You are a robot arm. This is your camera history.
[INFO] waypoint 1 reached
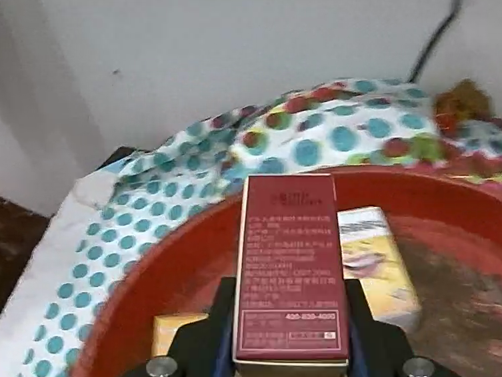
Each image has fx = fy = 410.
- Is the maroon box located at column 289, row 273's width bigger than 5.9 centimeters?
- No.
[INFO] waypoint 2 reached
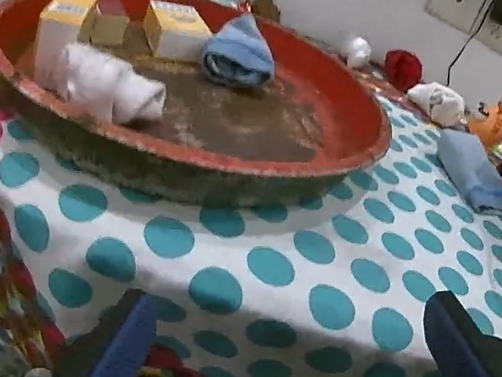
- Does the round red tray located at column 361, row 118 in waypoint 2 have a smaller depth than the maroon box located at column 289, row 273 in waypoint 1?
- No.
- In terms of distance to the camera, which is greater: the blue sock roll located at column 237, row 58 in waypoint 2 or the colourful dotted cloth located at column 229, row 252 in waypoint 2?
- The blue sock roll.
